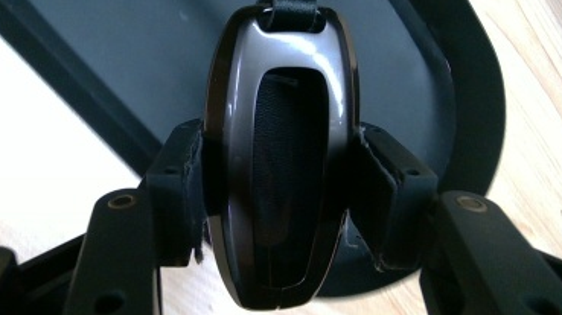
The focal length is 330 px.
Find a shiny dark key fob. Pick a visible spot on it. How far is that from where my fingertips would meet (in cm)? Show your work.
Where the fingertips would meet: pixel (275, 159), depth ≈ 11.2 cm
Shiny dark key fob: pixel (282, 110), depth ≈ 8.5 cm
Ahead = object depth − fingertip depth = 8.5 − 11.2 = -2.7 cm
Right of the fingertips ≈ 0.0 cm
Down from the fingertips ≈ -1.4 cm
Distance = √(ahead² + right² + down²) = √((-2.7)² + 0.0² + (-1.4)²) = 3.0 cm
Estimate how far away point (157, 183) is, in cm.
7.2
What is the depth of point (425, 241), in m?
0.07
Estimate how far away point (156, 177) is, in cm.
7.2
